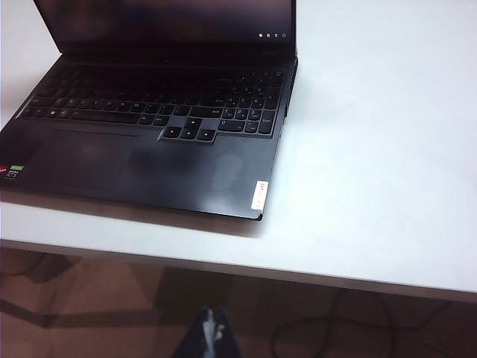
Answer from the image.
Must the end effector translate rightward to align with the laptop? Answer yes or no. No.
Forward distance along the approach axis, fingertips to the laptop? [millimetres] 338
